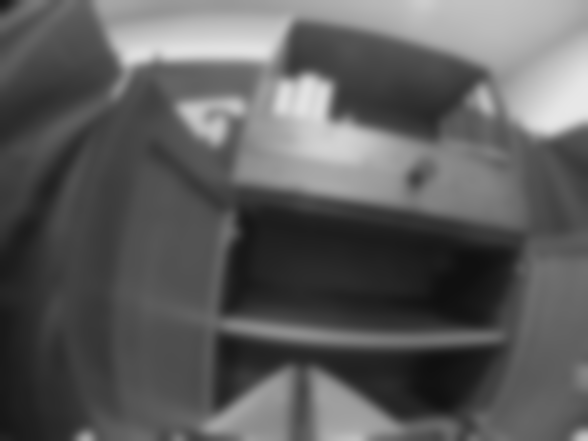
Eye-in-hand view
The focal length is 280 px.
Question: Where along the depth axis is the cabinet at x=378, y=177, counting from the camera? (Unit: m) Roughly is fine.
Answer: 0.41 meters

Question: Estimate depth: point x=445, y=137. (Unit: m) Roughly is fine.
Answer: 0.81 meters

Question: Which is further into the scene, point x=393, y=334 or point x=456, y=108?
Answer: Point x=456, y=108

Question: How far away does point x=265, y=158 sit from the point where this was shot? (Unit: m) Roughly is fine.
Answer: 0.41 meters

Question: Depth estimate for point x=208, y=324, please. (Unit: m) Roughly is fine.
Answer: 0.33 meters

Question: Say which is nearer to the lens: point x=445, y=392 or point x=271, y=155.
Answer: Point x=271, y=155

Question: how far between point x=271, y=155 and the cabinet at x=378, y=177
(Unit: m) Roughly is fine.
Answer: 0.17 meters

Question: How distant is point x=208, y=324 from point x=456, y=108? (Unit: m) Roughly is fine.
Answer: 0.95 meters

